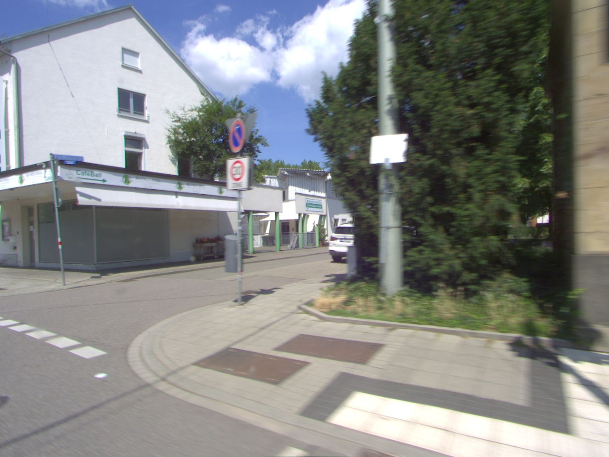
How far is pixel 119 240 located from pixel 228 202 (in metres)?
4.94

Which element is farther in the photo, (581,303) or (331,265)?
(331,265)

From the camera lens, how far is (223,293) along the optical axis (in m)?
9.09

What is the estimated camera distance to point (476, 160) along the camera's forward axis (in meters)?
5.92

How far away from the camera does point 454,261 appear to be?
5.40m

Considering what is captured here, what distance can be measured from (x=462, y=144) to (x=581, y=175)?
266cm

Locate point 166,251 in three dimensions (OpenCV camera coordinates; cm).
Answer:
(-635, 102, 1720)

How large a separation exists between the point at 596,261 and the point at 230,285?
8.24 m

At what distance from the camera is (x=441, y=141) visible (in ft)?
18.5

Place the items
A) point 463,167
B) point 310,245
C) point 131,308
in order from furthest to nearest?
point 310,245
point 131,308
point 463,167

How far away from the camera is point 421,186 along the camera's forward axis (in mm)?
5844

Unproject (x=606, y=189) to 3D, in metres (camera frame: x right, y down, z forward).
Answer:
(3.26, -0.40, 4.01)

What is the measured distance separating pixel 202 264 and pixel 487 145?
13.0 m

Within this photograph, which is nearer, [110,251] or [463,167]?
[463,167]

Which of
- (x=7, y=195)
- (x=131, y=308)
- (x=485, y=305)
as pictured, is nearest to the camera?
(x=485, y=305)

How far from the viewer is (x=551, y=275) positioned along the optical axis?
6586mm

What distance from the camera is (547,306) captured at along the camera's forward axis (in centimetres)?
522

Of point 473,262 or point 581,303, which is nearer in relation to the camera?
point 581,303

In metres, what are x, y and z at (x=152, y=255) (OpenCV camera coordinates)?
(-6.72, 1.15, 16.60)

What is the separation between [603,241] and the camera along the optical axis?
4.02m

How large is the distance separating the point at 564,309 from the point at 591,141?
6.53 ft

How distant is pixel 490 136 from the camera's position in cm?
615

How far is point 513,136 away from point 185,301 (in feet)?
23.5
